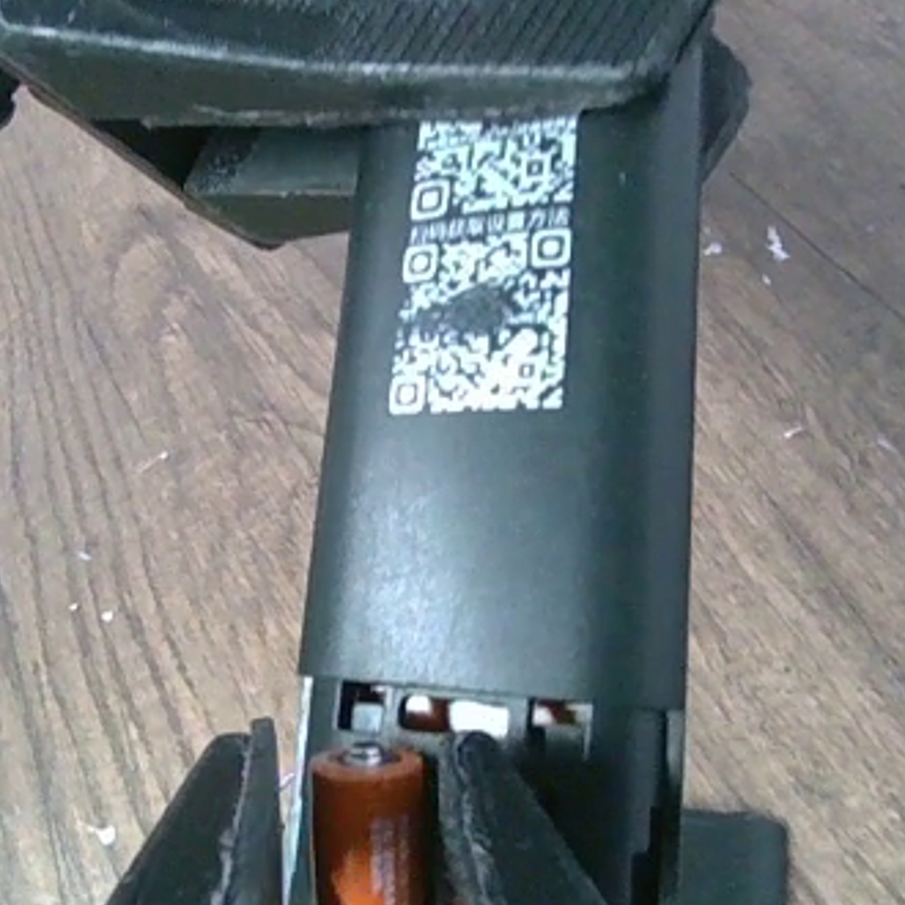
Q: L/R offset to the slim black remote from the tips (mm)?
A: 11 millimeters right.
Q: How far ahead of your fingertips is the slim black remote, counting only the way the gripper faces (mm)?
A: ~21 millimeters.
Q: The orange battery: lateral and vertical shift needed to align the TCP (mm)?
A: 2 millimeters left / 2 millimeters down.
